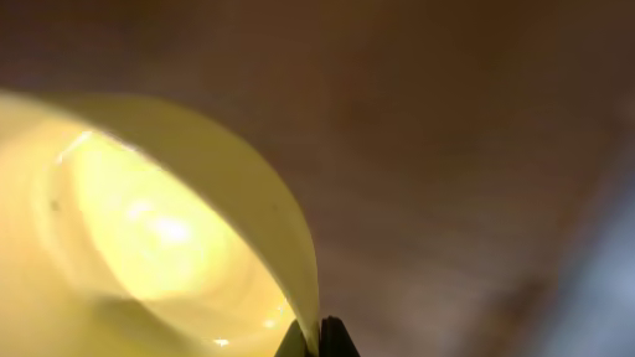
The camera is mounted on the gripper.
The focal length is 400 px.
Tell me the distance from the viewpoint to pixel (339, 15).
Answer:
That's 0.208m.
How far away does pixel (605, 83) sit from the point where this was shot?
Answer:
0.207m.
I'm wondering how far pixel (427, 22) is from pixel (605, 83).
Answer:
Close to 0.098m.
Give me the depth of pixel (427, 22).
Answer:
Looks like 0.206m.
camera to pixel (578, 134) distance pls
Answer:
Roughly 0.214m.
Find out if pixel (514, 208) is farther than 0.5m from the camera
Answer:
no
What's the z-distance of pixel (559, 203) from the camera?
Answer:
Depth: 0.222m.
